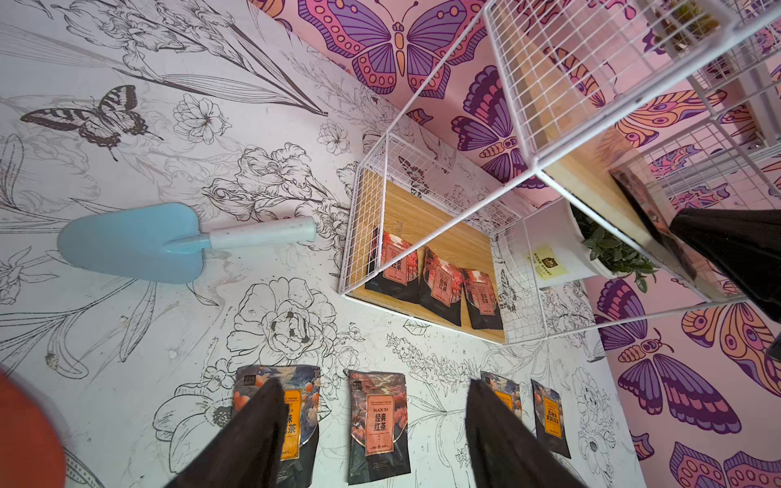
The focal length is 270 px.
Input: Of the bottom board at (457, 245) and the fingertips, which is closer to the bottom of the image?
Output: the fingertips
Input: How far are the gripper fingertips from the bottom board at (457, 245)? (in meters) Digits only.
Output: 0.392
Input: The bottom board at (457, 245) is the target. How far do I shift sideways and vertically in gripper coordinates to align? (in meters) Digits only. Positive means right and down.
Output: [0.134, 0.129]
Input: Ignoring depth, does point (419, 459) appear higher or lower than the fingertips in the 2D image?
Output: lower
